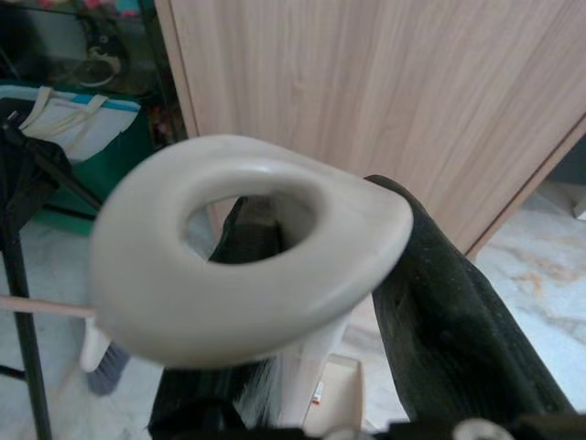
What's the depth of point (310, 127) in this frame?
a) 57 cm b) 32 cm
a) 57 cm
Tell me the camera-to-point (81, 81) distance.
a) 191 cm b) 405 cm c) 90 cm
c) 90 cm
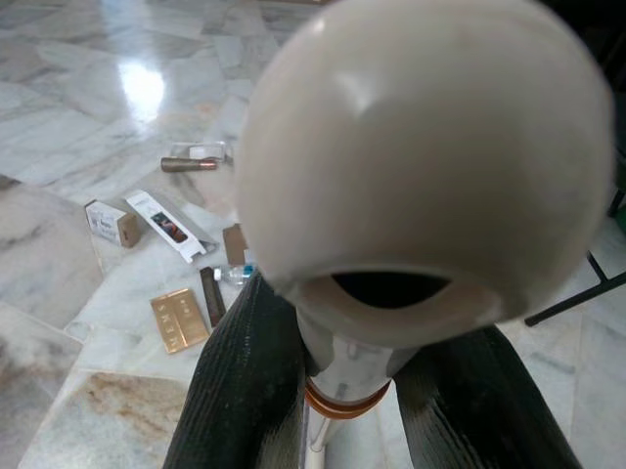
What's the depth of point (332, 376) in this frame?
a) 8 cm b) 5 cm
a) 8 cm
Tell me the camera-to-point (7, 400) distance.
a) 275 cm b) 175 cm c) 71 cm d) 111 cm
c) 71 cm
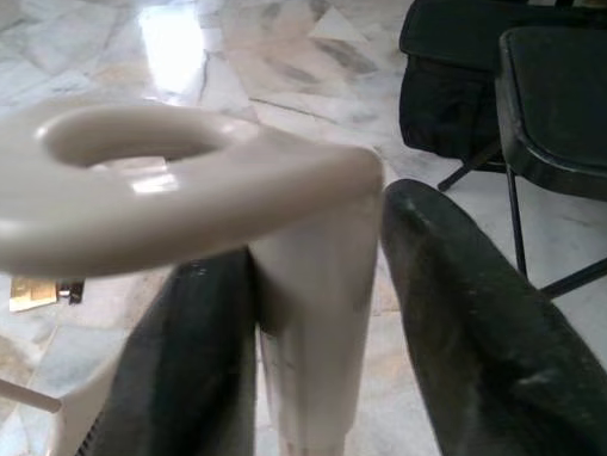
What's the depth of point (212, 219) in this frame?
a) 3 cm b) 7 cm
b) 7 cm
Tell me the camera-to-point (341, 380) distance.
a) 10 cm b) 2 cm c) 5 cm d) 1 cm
a) 10 cm
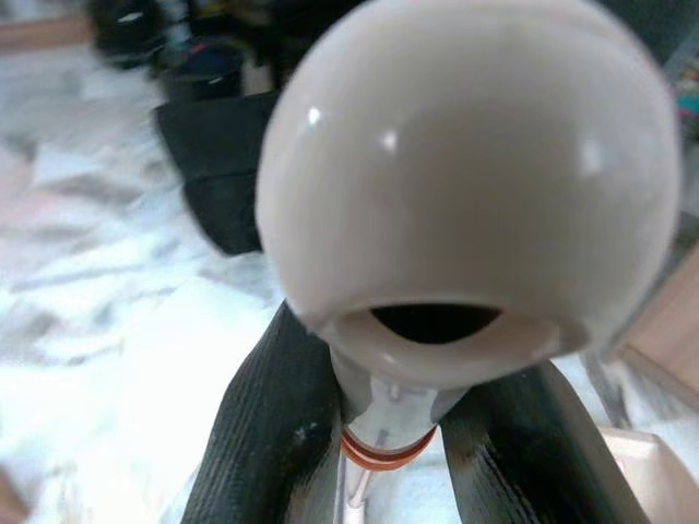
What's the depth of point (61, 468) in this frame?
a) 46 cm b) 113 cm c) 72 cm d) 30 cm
c) 72 cm
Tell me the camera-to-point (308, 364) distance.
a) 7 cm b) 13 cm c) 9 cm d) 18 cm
a) 7 cm
